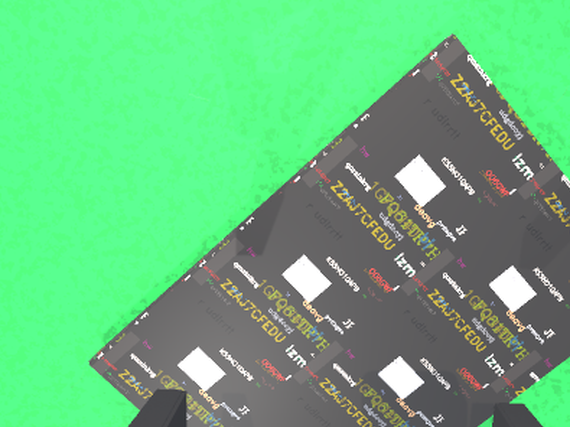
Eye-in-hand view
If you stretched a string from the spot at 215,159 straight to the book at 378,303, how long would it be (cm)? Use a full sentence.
Between the spot at 215,159 and the book at 378,303, the distance is 9.8 cm.
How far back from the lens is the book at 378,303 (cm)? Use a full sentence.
The camera sees the book at 378,303 at a depth of 19.2 cm.
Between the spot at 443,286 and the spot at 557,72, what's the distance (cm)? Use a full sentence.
The distance from the spot at 443,286 to the spot at 557,72 is 10.6 cm.
